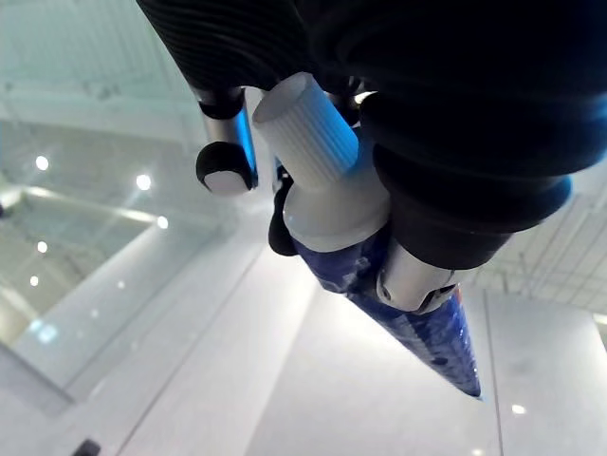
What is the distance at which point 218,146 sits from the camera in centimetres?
12.8

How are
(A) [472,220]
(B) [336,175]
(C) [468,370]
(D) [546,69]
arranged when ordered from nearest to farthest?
(D) [546,69]
(A) [472,220]
(B) [336,175]
(C) [468,370]

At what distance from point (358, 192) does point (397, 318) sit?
3.01 inches

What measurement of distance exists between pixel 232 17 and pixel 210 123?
0.172 ft

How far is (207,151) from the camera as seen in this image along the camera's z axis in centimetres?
12.9

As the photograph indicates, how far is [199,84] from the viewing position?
0.10 m

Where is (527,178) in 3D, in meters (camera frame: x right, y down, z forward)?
(0.041, -0.011, 0.055)

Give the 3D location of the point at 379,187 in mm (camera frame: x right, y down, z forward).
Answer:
(21, -15, 88)

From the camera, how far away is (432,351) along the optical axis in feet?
0.56

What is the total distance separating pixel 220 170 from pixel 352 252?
71 millimetres

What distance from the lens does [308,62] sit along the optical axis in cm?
8.9

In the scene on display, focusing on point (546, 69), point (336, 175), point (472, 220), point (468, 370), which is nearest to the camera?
point (546, 69)

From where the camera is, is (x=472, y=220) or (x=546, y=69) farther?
(x=472, y=220)

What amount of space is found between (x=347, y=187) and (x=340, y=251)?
0.02 metres

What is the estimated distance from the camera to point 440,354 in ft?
0.57

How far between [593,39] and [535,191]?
29 mm

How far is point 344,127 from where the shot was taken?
0.09 meters

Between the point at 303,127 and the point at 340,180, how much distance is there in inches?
0.81

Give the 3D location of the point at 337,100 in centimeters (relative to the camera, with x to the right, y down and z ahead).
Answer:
(1.0, -5.5, 11.5)

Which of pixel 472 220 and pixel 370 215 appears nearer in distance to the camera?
pixel 472 220

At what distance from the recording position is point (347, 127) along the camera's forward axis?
0.09 m

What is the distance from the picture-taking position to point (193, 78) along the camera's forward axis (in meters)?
0.10

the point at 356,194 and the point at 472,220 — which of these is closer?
the point at 472,220
